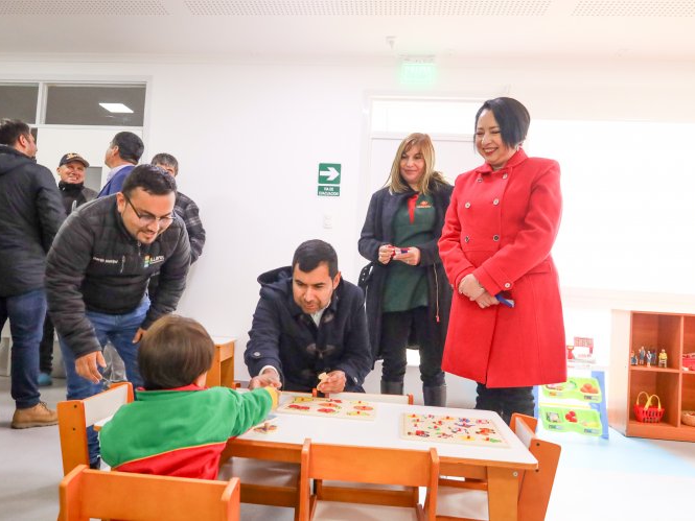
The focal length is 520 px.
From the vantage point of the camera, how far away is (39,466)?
2.32 m

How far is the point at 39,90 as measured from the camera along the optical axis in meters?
4.51

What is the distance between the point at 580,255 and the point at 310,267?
3027 mm

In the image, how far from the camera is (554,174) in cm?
184

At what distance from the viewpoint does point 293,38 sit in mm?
3917

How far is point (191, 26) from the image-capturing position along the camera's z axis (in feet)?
12.5

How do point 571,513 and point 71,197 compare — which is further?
point 71,197

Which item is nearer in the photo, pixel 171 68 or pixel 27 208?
pixel 27 208

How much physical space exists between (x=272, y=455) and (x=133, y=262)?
111cm

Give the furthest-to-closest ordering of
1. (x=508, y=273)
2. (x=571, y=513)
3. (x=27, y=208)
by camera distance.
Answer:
(x=27, y=208), (x=571, y=513), (x=508, y=273)

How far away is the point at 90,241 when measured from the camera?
1867 millimetres

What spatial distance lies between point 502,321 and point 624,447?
1.98 m

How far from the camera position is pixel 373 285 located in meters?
2.53

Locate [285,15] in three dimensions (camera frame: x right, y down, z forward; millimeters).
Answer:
(-423, -1680, 3572)

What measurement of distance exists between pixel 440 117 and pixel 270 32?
1496 mm

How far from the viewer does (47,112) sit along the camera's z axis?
177 inches

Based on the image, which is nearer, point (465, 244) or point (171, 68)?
point (465, 244)

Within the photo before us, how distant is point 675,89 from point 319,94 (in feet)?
8.89

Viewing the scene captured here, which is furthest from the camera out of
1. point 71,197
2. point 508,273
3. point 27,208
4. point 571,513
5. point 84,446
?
point 71,197

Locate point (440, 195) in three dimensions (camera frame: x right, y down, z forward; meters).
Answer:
(0.45, -0.31, 2.55)

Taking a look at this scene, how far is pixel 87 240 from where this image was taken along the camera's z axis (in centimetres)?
186

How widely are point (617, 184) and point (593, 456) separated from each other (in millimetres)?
2165

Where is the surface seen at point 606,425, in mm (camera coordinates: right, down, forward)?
(1654, 1055, 3403)
